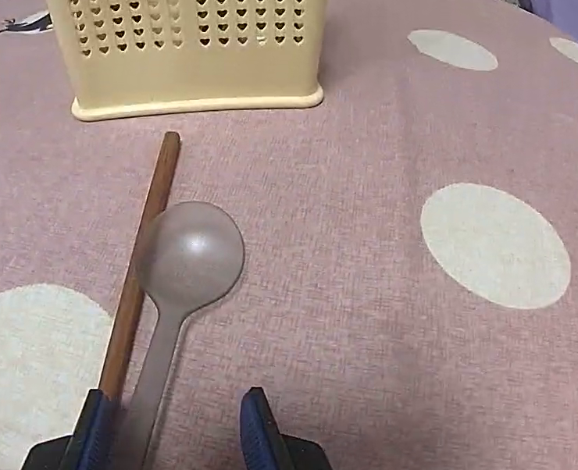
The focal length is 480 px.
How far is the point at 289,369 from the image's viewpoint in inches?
5.57

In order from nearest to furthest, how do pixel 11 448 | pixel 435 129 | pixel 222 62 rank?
pixel 11 448, pixel 222 62, pixel 435 129

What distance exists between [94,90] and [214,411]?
6.82 inches

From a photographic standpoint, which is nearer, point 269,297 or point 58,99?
point 269,297

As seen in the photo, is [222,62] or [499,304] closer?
[499,304]

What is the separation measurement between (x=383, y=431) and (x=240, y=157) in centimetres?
13.3

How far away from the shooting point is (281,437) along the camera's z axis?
0.096m

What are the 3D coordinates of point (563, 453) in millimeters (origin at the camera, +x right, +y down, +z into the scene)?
(94, 65, 126)

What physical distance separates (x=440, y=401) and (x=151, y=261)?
0.104m

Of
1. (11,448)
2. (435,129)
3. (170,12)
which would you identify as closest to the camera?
(11,448)

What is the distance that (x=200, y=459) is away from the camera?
118 millimetres

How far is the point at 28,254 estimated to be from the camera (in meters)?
0.164

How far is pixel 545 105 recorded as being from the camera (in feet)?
0.942

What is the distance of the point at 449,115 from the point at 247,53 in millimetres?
117

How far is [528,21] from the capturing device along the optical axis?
16.80 inches

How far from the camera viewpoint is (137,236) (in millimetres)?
173

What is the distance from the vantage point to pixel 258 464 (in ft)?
0.303

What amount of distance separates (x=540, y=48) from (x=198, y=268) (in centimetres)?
38.8

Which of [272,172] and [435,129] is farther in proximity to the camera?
[435,129]

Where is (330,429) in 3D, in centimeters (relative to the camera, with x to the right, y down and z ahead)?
(1.4, 5.4, 12.9)

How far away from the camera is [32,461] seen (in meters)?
0.078

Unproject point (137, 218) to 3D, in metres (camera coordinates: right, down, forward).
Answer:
(-0.059, -0.007, 0.181)

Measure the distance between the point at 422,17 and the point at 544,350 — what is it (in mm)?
318
